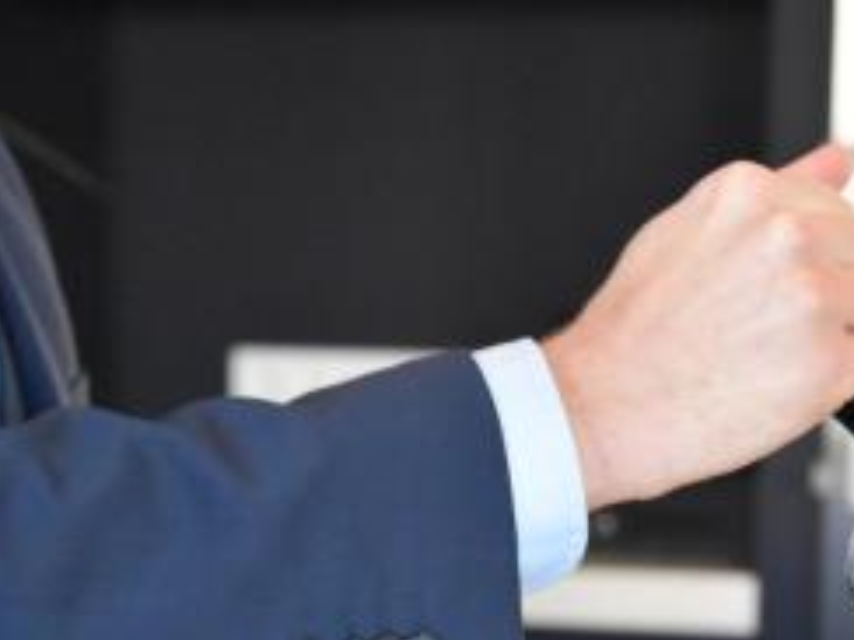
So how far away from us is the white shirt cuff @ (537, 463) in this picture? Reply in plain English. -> The white shirt cuff @ (537, 463) sits about 1.72 m away.
